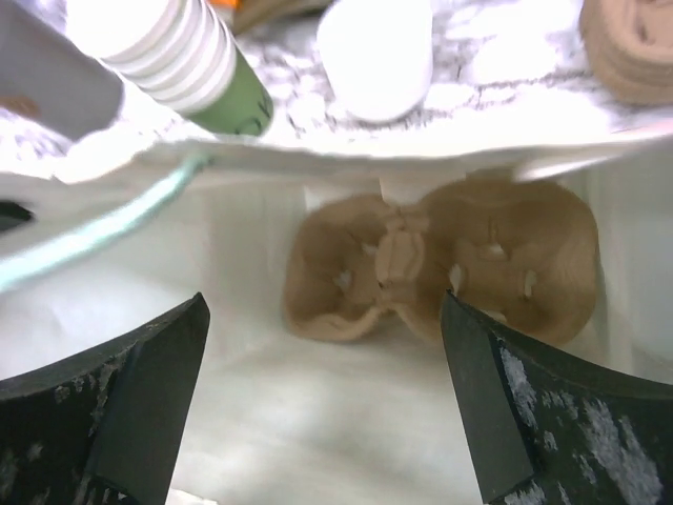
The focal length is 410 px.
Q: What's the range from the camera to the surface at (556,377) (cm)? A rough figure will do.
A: 8 cm
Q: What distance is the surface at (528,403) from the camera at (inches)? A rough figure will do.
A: 3 in
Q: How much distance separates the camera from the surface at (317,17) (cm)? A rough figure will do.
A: 44 cm
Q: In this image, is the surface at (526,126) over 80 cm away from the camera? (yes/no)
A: no
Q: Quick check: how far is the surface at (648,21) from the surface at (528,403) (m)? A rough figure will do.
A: 0.29 m
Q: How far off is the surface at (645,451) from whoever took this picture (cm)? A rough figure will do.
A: 5 cm
